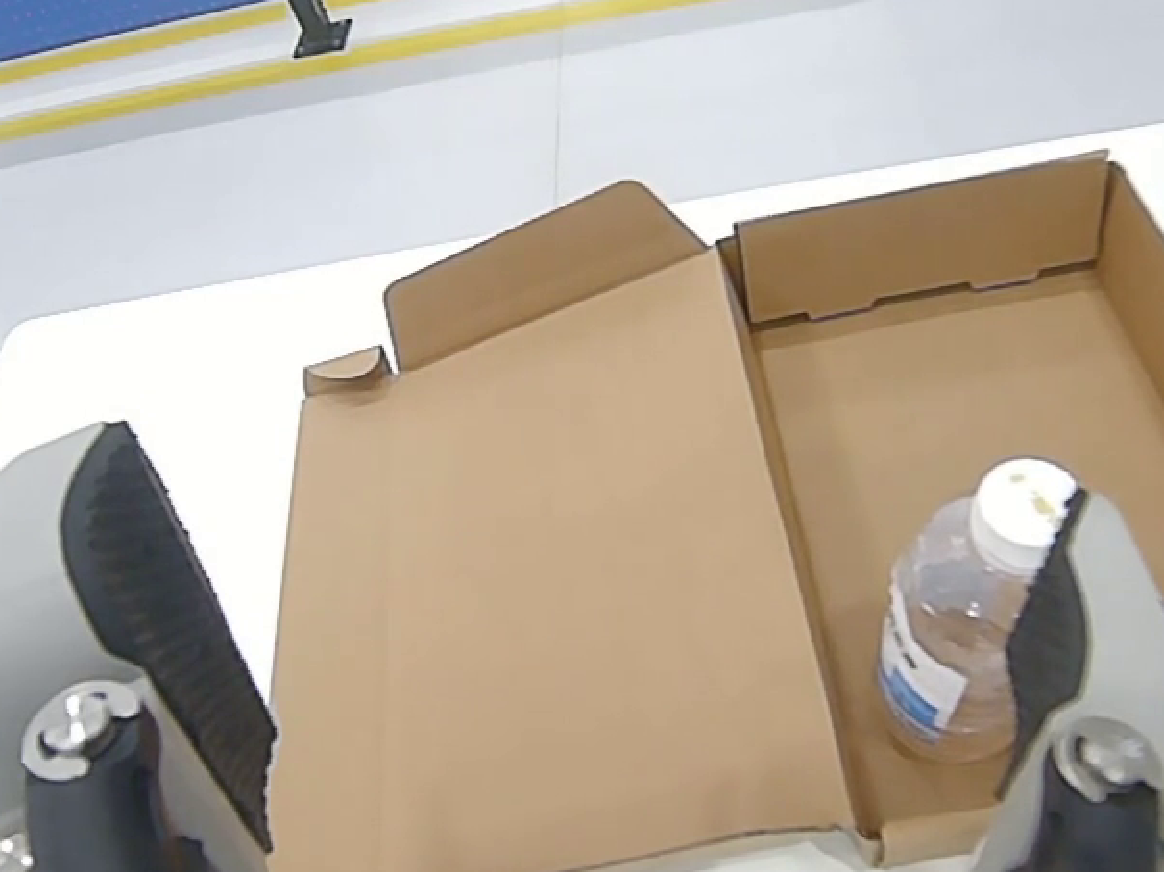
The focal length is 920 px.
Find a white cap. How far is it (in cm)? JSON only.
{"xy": [1020, 508], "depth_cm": 26.6}
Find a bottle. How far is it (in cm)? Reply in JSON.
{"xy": [961, 584], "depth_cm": 29.4}
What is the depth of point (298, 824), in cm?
42.1
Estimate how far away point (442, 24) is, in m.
2.285
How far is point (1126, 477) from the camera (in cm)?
45.7
